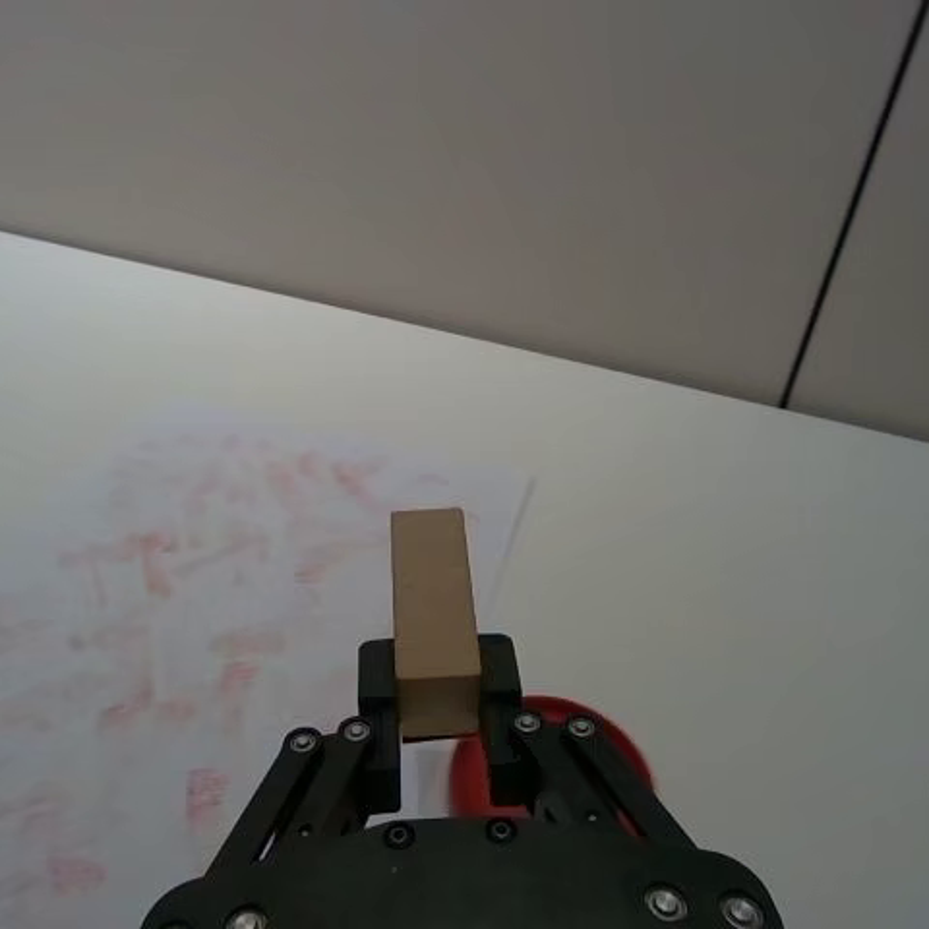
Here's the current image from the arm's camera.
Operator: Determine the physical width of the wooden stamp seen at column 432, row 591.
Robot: Around 18 millimeters
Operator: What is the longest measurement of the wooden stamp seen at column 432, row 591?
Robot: Around 51 millimeters
